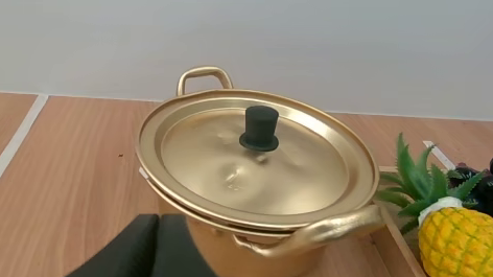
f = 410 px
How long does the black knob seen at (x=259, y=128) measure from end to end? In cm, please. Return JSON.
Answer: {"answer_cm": 3.3}
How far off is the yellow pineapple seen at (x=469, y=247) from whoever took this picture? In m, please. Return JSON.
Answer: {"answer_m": 0.239}
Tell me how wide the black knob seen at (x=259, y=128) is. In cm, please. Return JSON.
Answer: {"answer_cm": 2.1}
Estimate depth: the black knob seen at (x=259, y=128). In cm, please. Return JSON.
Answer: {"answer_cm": 27.6}
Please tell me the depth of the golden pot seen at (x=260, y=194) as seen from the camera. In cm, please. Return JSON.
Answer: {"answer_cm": 24.7}
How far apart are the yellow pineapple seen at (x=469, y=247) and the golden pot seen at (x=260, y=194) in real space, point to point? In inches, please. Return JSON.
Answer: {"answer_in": 5.0}
